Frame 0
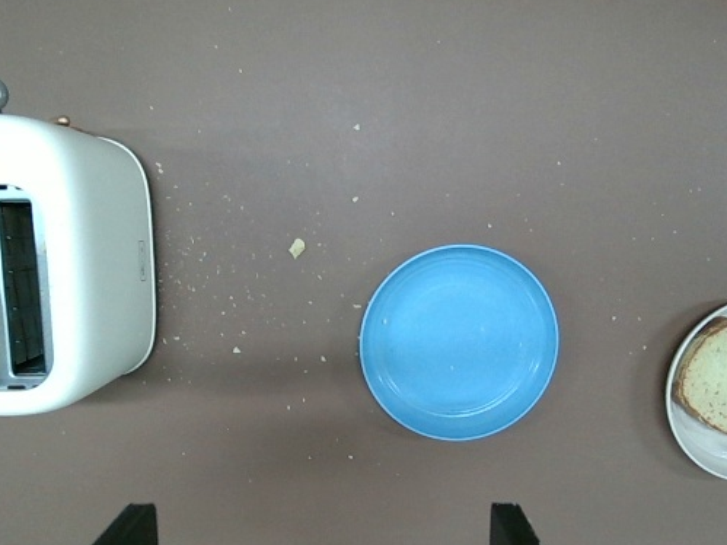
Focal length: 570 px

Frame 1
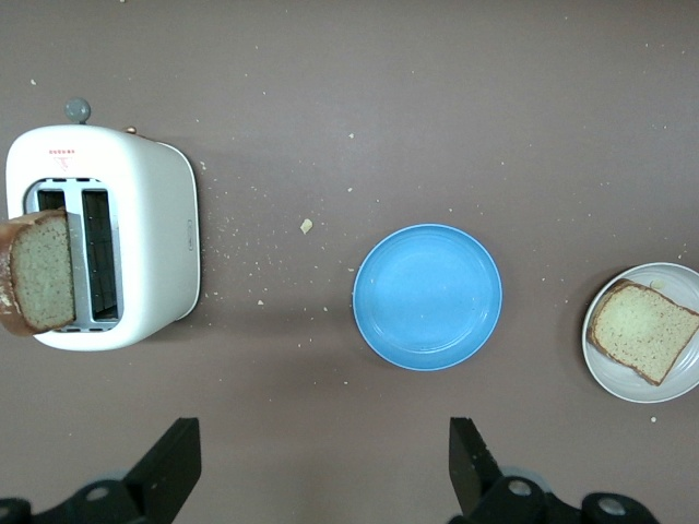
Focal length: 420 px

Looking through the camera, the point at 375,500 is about 24.5 inches away.
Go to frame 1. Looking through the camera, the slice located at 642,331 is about 22.7 inches away.
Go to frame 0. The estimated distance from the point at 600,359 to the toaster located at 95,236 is 19.5 inches.
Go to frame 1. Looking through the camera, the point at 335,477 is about 24.3 inches away.
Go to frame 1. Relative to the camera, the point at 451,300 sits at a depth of 22.8 inches.
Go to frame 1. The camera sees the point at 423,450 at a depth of 24.2 inches.
